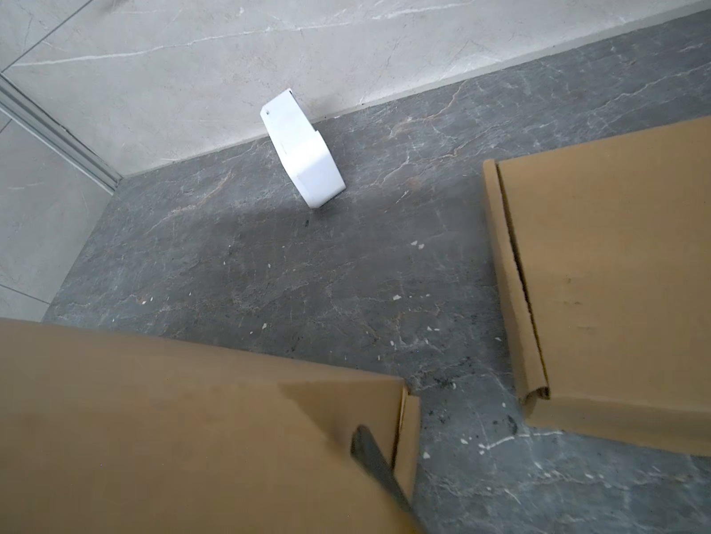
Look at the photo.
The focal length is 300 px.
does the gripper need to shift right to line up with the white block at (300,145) No
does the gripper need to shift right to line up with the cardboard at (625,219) Yes
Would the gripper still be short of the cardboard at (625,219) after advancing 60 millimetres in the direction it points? Yes
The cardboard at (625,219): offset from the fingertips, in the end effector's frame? 181 millimetres right, 33 millimetres up, 102 millimetres forward
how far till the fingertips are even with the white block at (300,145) 255 millimetres
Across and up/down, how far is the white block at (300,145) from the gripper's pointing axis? 11 millimetres left, 55 millimetres up
